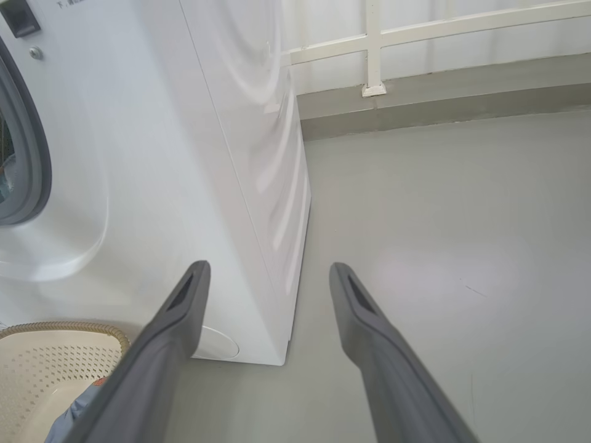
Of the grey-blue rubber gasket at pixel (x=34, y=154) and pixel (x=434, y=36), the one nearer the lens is the grey-blue rubber gasket at pixel (x=34, y=154).
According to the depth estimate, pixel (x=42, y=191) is 268 millimetres from the camera.
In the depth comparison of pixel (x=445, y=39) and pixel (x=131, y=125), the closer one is pixel (x=131, y=125).
